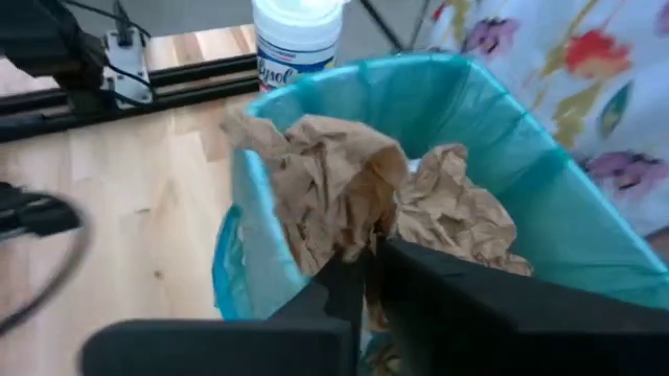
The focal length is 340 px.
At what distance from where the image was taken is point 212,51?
2.051 ft

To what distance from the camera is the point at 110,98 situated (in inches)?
20.13

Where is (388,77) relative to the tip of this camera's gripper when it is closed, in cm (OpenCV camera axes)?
(2.6, -9.8, 12.8)

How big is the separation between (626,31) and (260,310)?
106.0 centimetres

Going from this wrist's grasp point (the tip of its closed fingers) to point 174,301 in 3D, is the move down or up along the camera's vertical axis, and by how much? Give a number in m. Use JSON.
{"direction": "down", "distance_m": 0.114}

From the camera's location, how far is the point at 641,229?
0.877 metres

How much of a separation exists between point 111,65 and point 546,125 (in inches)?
45.71

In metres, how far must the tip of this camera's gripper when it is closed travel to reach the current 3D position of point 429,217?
0.123

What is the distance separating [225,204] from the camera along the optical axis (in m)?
0.476

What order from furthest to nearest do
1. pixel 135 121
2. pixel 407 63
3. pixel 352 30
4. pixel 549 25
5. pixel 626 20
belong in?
pixel 352 30, pixel 549 25, pixel 626 20, pixel 135 121, pixel 407 63

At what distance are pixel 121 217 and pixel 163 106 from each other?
0.197 metres

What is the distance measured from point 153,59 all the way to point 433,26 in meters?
1.167

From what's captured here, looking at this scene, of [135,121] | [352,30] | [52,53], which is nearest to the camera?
[52,53]

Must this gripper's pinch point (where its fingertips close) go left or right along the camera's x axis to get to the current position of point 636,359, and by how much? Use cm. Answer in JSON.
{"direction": "right", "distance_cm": 2.0}

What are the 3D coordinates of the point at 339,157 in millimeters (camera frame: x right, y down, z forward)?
(1, -10, 104)

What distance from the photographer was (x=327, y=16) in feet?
1.250

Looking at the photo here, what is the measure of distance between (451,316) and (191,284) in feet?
1.373

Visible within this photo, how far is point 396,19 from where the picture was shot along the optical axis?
6.911ft

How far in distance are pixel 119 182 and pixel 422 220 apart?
44.0cm

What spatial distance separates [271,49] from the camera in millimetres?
396

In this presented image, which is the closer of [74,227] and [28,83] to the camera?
[74,227]

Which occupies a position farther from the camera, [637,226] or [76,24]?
[637,226]

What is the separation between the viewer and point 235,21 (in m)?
1.912

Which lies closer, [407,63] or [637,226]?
[407,63]

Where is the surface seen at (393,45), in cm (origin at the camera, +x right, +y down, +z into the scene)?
(33.7, -85.2, 198.2)

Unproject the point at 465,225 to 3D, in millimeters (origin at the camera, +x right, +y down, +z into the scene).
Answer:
(84, 22, 220)

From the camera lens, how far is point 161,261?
1.394 feet
